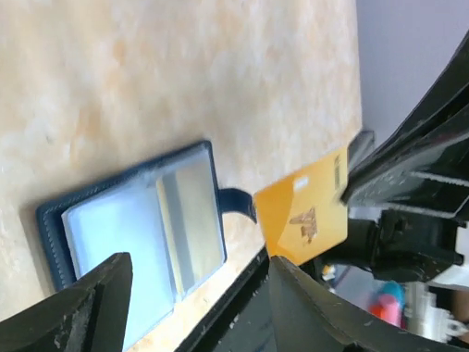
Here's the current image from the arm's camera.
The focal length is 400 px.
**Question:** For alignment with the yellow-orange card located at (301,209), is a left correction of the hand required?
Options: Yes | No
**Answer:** No

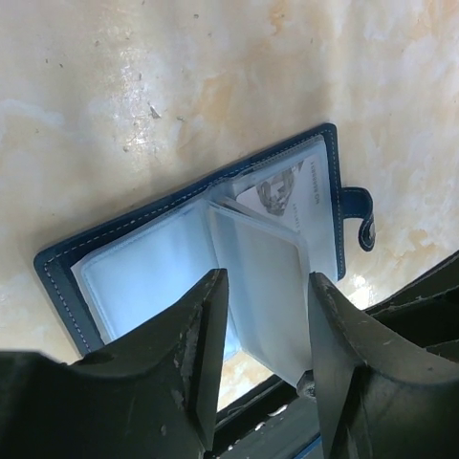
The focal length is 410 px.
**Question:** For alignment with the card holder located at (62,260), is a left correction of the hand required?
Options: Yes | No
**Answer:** Yes

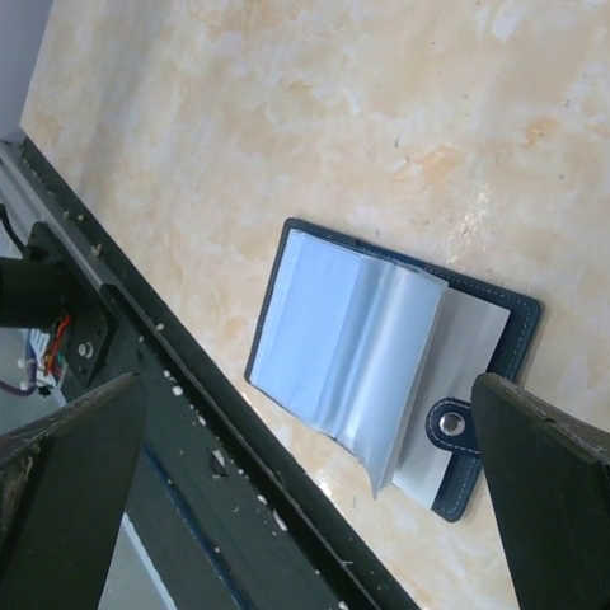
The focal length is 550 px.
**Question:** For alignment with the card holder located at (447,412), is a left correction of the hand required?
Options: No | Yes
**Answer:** No

